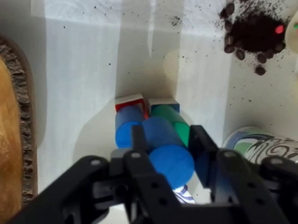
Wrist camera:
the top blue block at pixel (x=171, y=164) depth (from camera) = 0.157 m
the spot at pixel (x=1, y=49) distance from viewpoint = 0.212 m
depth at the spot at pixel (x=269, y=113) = 0.323 m
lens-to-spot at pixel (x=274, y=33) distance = 0.300 m
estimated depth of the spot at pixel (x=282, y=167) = 0.122 m
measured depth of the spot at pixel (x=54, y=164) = 0.307 m
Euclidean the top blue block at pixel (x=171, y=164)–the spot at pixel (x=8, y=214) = 0.219 m
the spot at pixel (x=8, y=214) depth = 0.277 m
